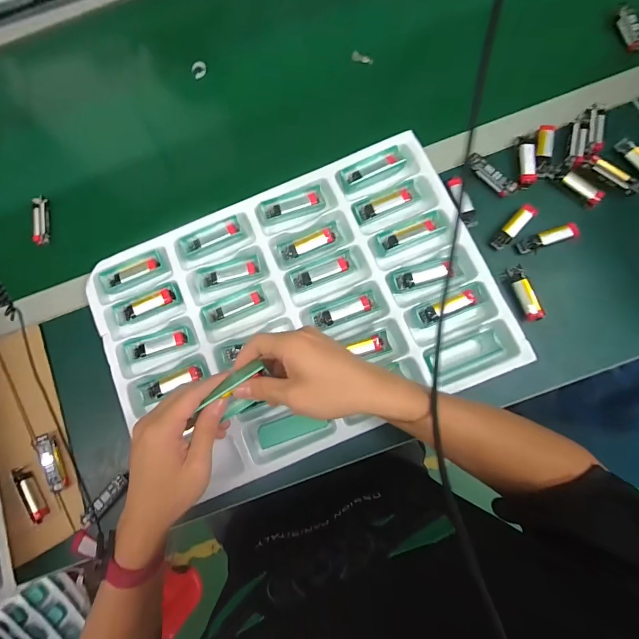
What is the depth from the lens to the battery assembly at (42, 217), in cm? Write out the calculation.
Edge pixels: (41, 195), (40, 246)
Physical span across the view ≈ 7.0 cm
Apparent span = √((41 - 40)² + (246 - 195)²) = 51 px
Focal length ≈ 370 px
Distance from the camera = focal length × physical span / apparent span = 370 × 7.0 / 51 = 50.8 cm
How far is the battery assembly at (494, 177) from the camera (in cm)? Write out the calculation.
Edge pixels: (470, 156), (514, 192)
Physical span across the view ≈ 7.3 cm
Apparent span = √((514 - 470)² + (192 - 156)²) = 57 px
Distance from the camera = focal length × physical span / apparent span = 370 × 7.3 / 57 = 47.4 cm
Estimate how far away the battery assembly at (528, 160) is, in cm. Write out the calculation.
Edge pixels: (526, 139), (527, 187)
Physical span across the view ≈ 6.0 cm
Apparent span = √((527 - 526)² + (187 - 139)²) = 48 px
Distance from the camera = focal length × physical span / apparent span = 370 × 6.0 / 48 = 46.2 cm
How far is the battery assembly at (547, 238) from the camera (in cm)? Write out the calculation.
Edge pixels: (515, 249), (578, 227)
Physical span across the view ≈ 8.0 cm
Apparent span = √((578 - 515)² + (249 - 227)²) = 67 px
Distance from the camera = focal length × physical span / apparent span = 370 × 8.0 / 67 = 44.2 cm
